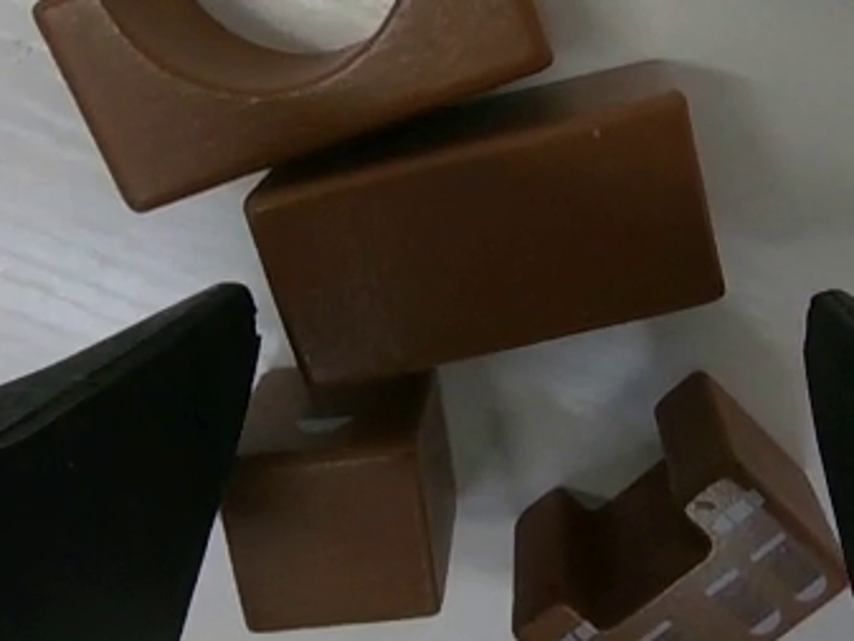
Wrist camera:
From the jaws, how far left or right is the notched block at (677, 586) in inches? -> Right 0.9 in.
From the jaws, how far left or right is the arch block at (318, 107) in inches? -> Left 1.0 in.
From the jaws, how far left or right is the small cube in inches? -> Left 1.0 in.
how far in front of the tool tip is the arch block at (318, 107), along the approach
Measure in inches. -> 0.3 in.
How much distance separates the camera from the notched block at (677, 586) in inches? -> 5.8 in.
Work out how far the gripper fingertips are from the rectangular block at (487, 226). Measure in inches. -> 0.9 in.
